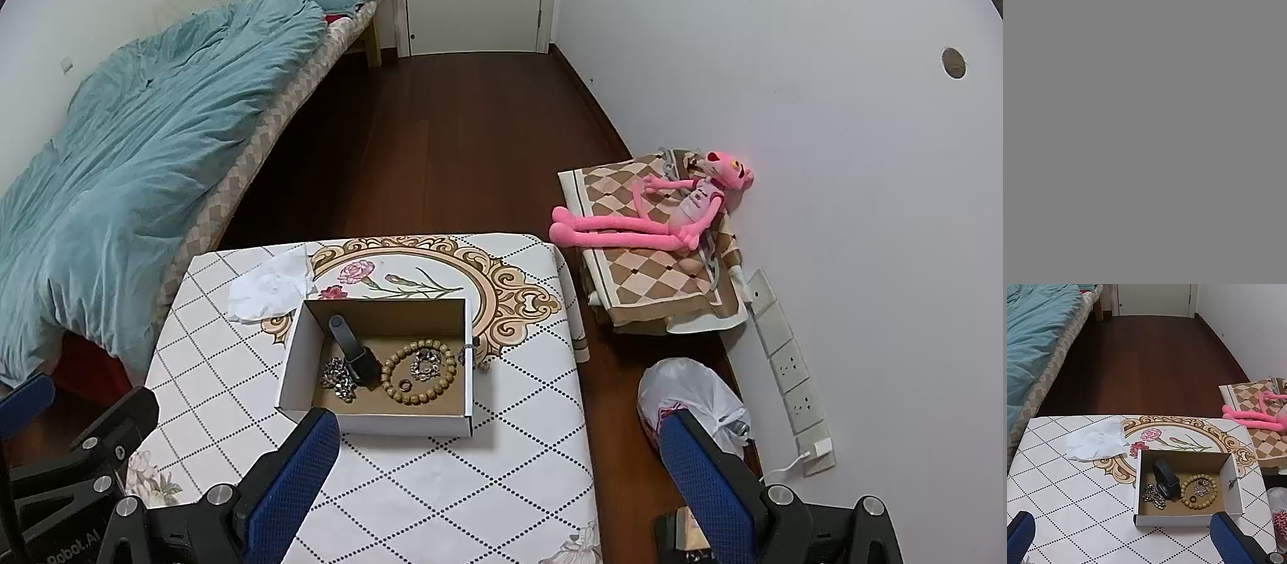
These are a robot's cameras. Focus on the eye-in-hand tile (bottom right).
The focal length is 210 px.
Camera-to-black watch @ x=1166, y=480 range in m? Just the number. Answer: 0.355
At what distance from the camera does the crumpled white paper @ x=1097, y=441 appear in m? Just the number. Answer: 0.459
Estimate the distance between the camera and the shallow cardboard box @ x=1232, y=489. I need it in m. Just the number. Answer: 0.340
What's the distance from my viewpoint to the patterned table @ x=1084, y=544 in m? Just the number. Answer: 0.342
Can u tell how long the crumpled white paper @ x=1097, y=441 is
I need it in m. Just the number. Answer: 0.131
